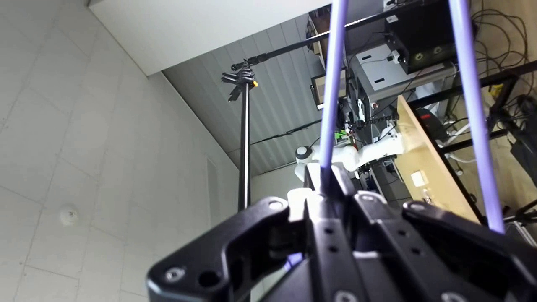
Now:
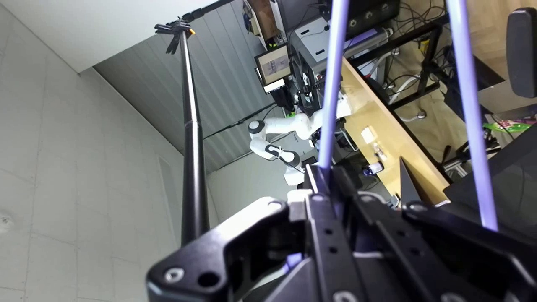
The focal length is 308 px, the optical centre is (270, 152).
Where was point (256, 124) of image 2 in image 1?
[303, 150]
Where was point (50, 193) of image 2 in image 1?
[110, 190]
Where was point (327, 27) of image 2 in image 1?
[390, 58]
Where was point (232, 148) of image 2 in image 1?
[276, 156]
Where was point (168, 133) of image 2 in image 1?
[219, 136]
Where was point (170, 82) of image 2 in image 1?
[227, 90]
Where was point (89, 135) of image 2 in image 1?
[149, 135]
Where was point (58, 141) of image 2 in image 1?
[123, 141]
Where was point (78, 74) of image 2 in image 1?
[147, 77]
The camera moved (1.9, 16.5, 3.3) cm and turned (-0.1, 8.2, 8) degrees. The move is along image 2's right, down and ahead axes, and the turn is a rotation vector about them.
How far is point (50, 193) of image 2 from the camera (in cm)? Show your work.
In image 1: (110, 190)
Lens distortion: small
Corrected for the turn = (110, 190) rotated by (0.1, -8.2, -8) degrees = (57, 220)
Disparity in y = 220 − 193 = 27 px
Pixels from centre = 220 − 152 = 68 px
Depth = (focal length × move down − pixels from centre × move ahead) ÷ disparity = (308 × 16.5 − 68 × 3.3) ÷ 27 = (5082 − 224.4) ÷ 27 = 4857.6 ÷ 27 = 179.9 cm
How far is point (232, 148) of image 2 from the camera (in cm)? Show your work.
In image 1: (276, 156)
Lens distortion: small
Corrected for the turn = (276, 156) rotated by (0.1, -8.2, -8) degrees = (232, 158)
Disparity in y = 158 − 148 = 10 px
Pixels from centre = 158 − 152 = 6 px
Depth = (focal length × move down − pixels from centre × move ahead) ÷ disparity = (308 × 16.5 − 6 × 3.3) ÷ 10 = (5082 − 19.8) ÷ 10 = 5062.2 ÷ 10 = 506.2 cm
